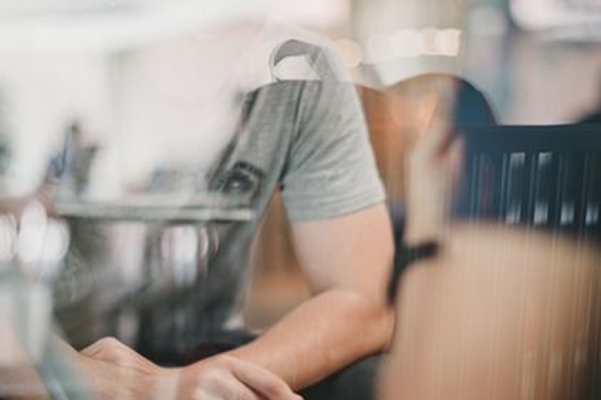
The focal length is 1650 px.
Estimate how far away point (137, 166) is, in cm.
221.4
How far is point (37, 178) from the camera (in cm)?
218.0
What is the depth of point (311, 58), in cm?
230.3
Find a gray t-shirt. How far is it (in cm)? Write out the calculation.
Location: (249, 176)
Edge pixels: (135, 346), (354, 88)
Span in pixels = √((354 - 135)² + (346 - 88)²) = 338 px
Actual span ≈ 46.8 cm
Distance = focal length × actual span / span in pixels = 1650 × 46.8 / 338 = 228.5 cm
